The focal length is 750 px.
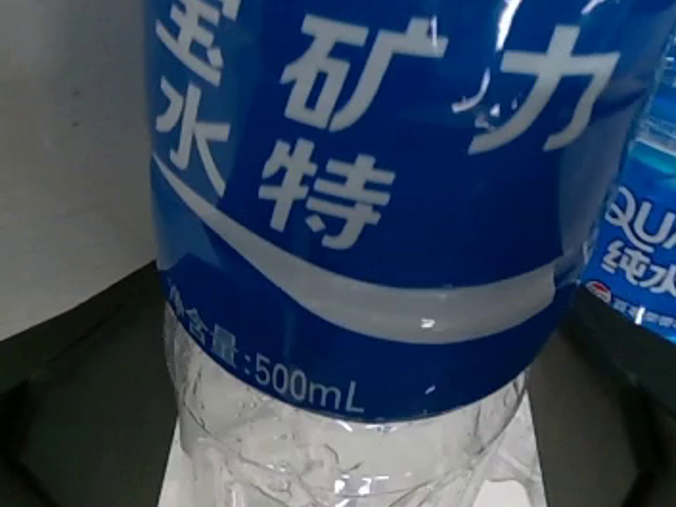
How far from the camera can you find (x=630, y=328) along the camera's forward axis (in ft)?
0.33

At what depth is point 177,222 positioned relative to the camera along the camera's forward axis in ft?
0.30

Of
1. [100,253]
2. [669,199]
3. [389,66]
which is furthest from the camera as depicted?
[100,253]

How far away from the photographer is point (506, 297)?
0.09m

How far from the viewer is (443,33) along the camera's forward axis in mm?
66

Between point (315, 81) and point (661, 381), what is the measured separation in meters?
0.05

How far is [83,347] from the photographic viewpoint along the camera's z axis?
0.10 m

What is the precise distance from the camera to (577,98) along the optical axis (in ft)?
0.24

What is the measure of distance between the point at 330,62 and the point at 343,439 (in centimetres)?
5.8

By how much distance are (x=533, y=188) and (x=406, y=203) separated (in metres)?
0.01

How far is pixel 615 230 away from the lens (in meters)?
0.13

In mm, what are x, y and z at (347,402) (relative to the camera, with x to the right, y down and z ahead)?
(1, 19, 96)

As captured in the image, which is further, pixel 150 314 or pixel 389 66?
pixel 150 314

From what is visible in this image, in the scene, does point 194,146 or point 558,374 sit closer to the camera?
point 194,146

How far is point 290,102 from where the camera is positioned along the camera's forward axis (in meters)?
0.07

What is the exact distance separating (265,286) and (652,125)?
69 mm

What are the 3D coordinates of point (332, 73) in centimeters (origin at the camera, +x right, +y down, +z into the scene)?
(-0.1, -1.7, 6.9)

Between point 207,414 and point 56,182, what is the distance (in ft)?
0.15

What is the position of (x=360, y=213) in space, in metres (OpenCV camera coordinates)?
(0.002, -0.004, 0.078)

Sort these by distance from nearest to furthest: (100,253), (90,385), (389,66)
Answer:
(389,66)
(90,385)
(100,253)

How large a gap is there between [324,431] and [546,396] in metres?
0.04

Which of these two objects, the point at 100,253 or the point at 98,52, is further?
the point at 100,253

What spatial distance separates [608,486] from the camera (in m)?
0.09
